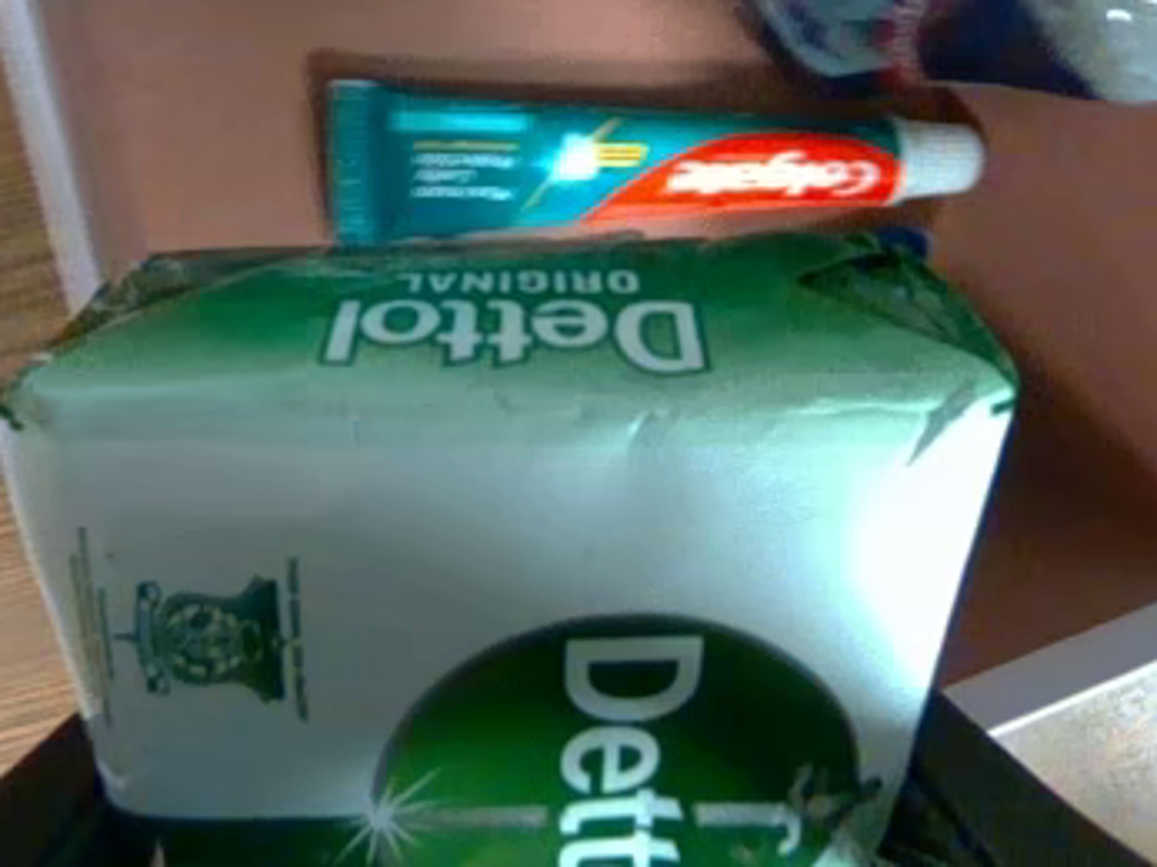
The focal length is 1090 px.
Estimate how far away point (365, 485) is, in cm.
5.8
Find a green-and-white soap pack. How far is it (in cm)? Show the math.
Position in the image: (501, 518)
Opposite edges: (38, 569), (968, 548)
Span in the image = √((968 − 38)² + (569 − 548)²) = 930 px
True span ≈ 5.2 cm
Distance from the camera = focal length × true span ÷ span in the image = 1090 × 5.2 ÷ 930 = 6.1 cm
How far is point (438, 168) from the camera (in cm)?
22.3
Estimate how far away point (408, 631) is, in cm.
6.2
